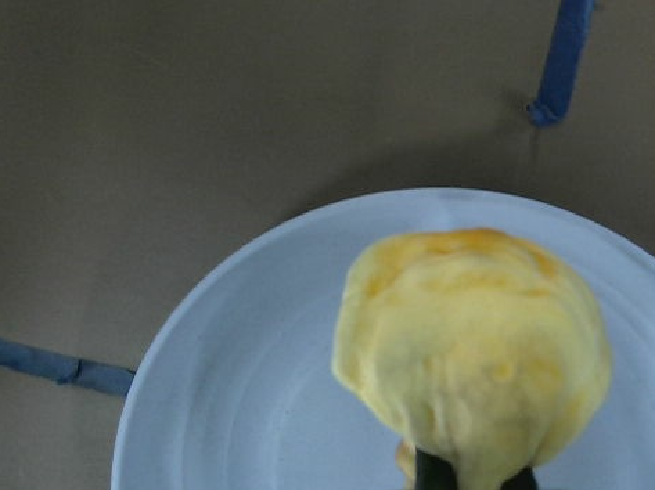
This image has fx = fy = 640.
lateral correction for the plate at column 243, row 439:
left
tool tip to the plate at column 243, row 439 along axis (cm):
5.2
